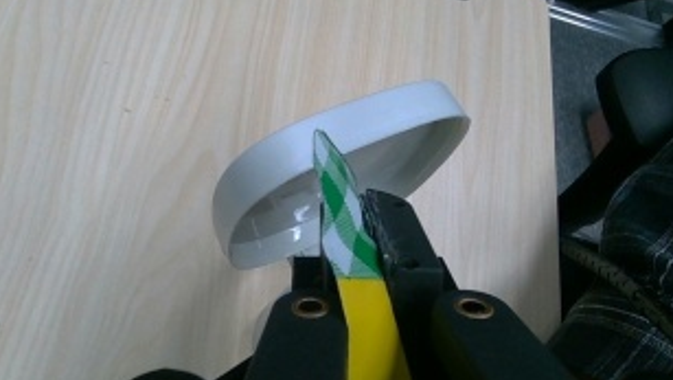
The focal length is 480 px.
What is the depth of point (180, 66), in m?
0.305
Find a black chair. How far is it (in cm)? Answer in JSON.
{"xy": [665, 77], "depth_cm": 34.9}
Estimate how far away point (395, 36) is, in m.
0.350
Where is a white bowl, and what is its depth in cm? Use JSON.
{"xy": [338, 124], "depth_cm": 10.6}
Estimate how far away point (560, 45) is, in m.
1.273
